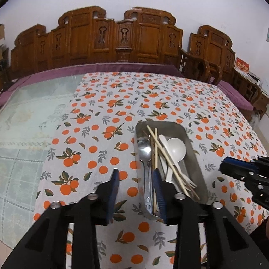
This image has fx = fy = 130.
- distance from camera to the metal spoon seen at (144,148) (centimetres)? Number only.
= 28.1
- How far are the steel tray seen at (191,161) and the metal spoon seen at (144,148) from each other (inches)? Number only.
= 4.3
